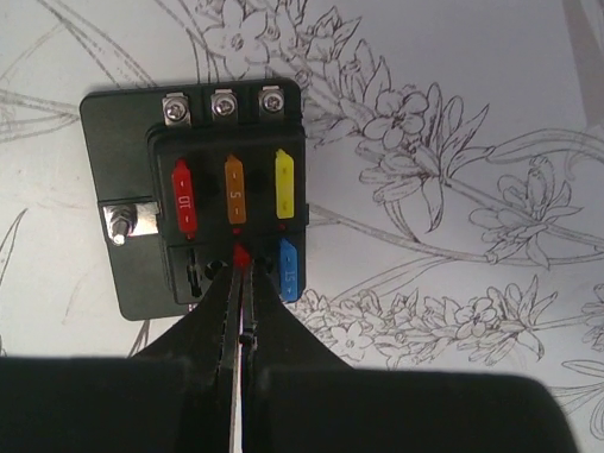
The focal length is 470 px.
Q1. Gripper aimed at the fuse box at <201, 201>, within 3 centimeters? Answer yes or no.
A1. Yes

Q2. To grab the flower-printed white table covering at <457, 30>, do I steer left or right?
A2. Right

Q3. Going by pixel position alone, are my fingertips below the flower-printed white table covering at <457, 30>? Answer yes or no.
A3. Yes

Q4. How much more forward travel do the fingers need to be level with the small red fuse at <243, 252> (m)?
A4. 0.008 meters

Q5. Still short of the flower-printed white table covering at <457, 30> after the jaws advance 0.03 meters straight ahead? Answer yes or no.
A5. Yes

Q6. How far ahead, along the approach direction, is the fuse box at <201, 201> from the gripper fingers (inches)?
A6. 0.7 inches

